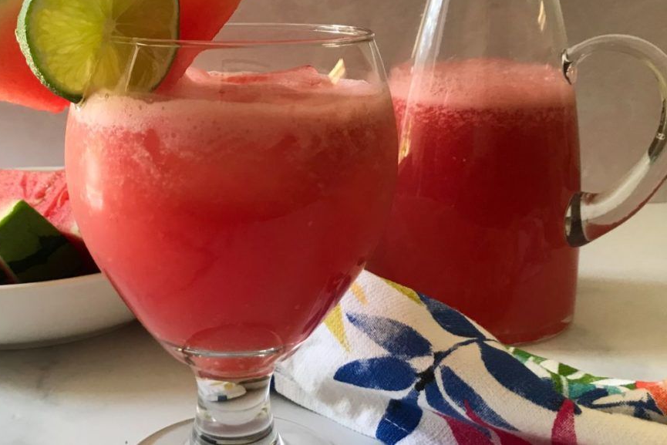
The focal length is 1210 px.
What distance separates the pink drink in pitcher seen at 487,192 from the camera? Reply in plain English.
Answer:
The pink drink in pitcher seen at 487,192 appears at a camera distance of 47.6 cm.
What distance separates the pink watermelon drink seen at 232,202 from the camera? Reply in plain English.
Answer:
The pink watermelon drink seen at 232,202 appears at a camera distance of 37.1 cm.
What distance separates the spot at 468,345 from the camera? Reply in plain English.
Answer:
The spot at 468,345 appears at a camera distance of 43.1 cm.
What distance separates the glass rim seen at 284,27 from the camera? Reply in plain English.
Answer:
The glass rim seen at 284,27 appears at a camera distance of 42.7 cm.
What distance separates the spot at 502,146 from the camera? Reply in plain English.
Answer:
The spot at 502,146 appears at a camera distance of 47.3 cm.
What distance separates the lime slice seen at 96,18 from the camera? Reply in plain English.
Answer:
The lime slice seen at 96,18 appears at a camera distance of 38.2 cm.
